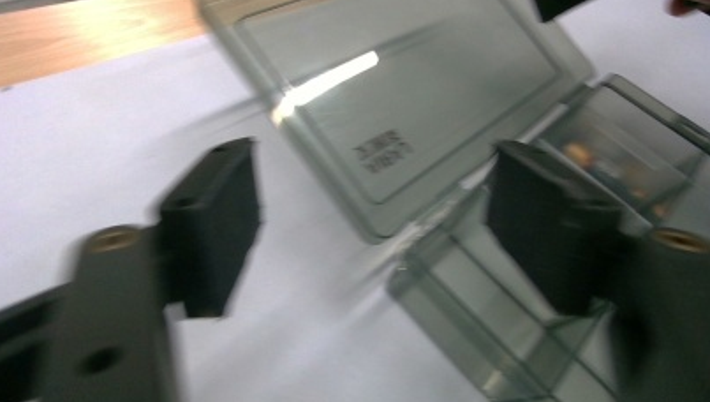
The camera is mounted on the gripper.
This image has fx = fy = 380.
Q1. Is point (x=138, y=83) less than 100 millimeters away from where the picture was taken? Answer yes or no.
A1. no

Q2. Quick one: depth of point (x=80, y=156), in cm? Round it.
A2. approximately 18 centimeters

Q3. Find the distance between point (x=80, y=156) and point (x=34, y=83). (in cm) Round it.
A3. approximately 6 centimeters

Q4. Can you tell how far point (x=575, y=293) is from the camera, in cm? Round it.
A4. approximately 8 centimeters

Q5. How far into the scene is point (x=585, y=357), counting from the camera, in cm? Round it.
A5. approximately 16 centimeters

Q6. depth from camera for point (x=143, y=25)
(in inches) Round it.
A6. approximately 11 inches

